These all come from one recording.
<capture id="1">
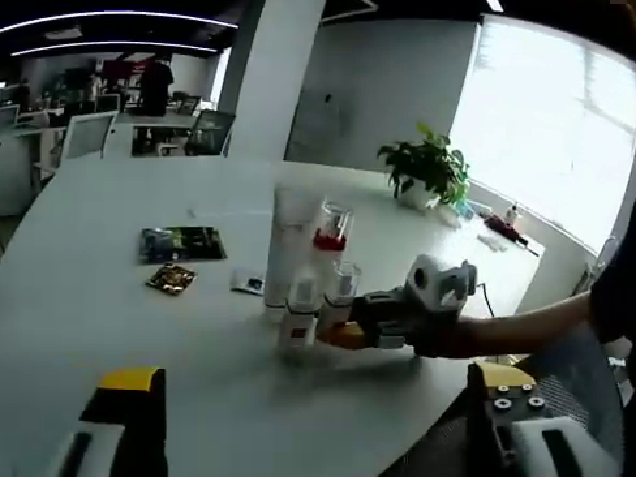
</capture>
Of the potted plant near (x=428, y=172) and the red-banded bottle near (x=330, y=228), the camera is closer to the red-banded bottle.
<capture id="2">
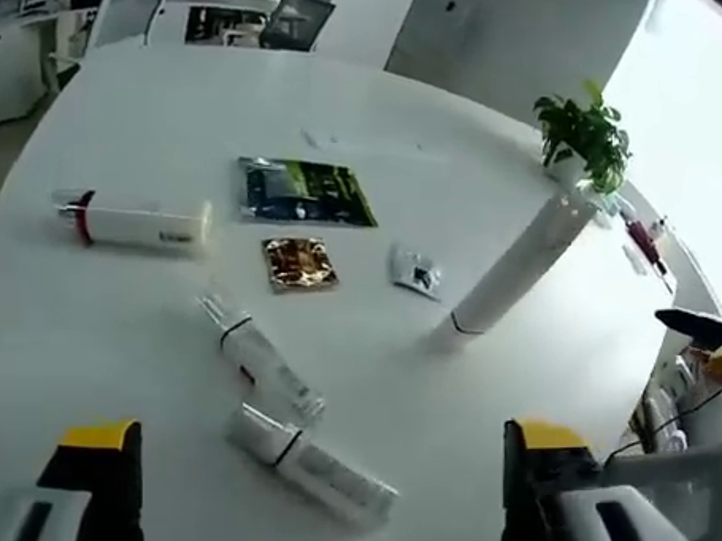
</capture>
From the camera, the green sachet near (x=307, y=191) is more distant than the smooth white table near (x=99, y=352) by 0.20 meters.
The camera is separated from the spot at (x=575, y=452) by 0.08 meters.
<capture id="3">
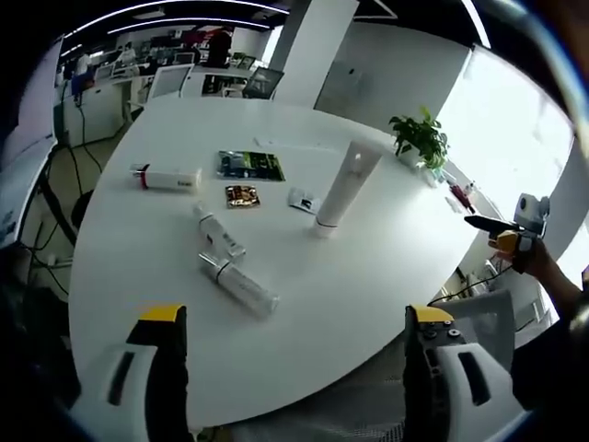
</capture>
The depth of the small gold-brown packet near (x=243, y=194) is 0.37 meters.
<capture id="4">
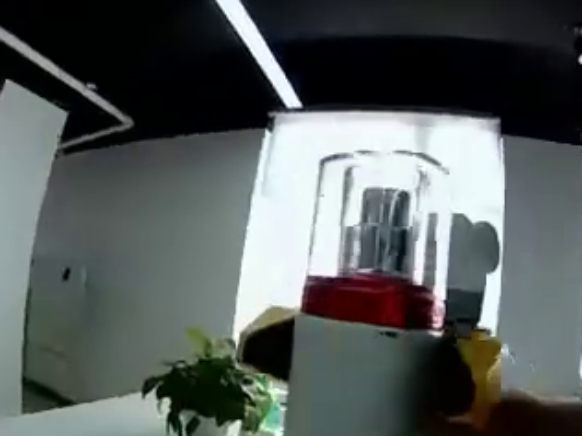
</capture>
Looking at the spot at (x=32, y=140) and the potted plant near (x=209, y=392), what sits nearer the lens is the potted plant near (x=209, y=392).
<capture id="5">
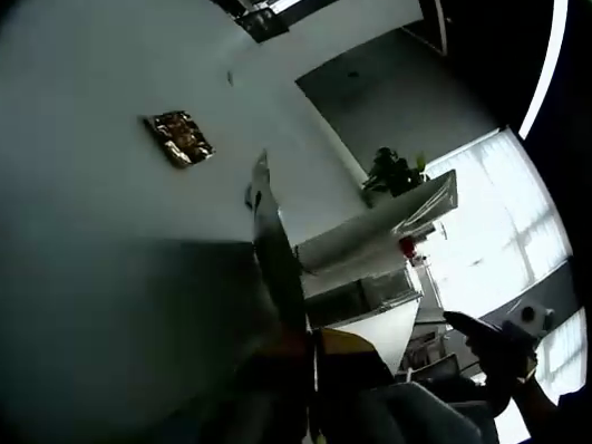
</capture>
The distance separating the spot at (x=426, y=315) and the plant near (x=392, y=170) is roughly 0.80 meters.
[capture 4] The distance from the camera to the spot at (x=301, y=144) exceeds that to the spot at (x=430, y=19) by 0.96 meters.
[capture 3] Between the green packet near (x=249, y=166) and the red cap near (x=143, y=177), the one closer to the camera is the red cap.
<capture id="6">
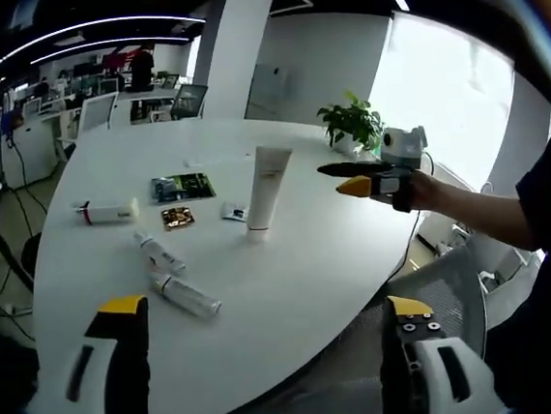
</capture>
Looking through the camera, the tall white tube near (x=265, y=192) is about 0.33 meters away.
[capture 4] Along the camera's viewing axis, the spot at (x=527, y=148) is 2.40 meters out.
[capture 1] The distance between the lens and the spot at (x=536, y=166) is 1.73 meters.
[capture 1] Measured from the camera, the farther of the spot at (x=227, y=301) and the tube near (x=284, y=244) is the spot at (x=227, y=301).
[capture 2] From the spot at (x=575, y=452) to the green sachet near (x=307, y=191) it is 0.37 meters.
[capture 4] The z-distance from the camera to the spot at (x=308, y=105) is 2.95 meters.
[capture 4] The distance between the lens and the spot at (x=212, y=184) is 3.00 meters.
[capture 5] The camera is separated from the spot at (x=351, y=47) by 2.30 meters.
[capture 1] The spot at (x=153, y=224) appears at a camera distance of 0.49 meters.
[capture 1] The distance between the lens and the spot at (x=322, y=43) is 3.35 meters.
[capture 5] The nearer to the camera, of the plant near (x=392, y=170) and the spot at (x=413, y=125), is the plant near (x=392, y=170).
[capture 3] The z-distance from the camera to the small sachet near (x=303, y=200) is 0.41 meters.
